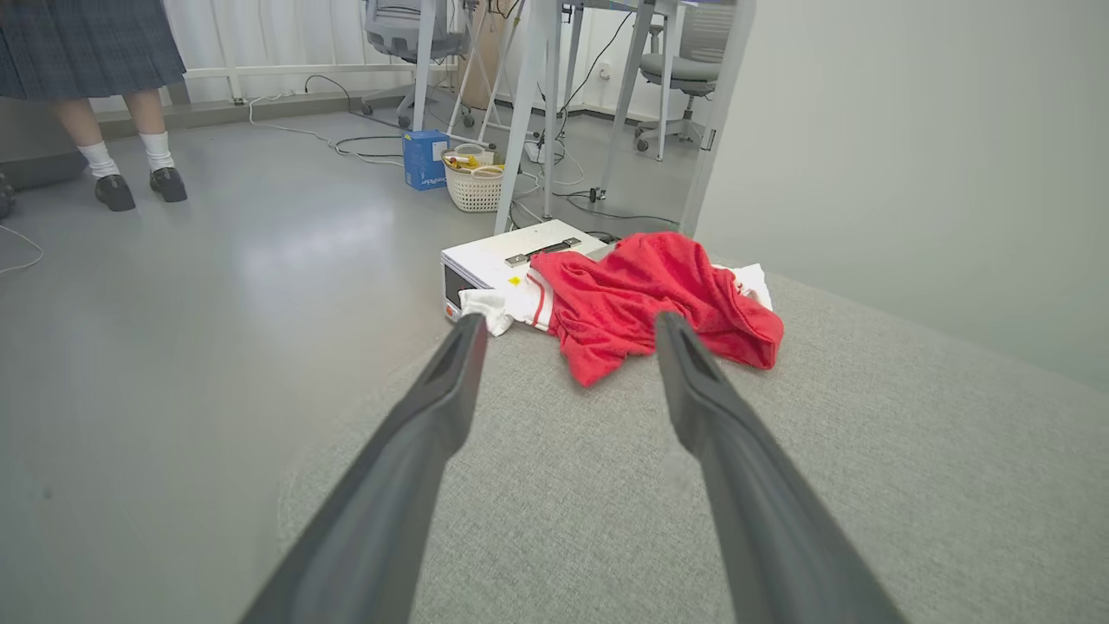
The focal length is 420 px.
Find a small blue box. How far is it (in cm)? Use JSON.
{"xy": [425, 144], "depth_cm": 151.7}
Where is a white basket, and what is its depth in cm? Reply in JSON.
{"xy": [471, 183], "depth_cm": 139.0}
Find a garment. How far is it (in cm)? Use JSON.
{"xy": [117, 42], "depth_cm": 103.5}
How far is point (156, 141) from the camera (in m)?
1.23
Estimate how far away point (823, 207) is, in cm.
63.4
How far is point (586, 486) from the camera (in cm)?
24.0
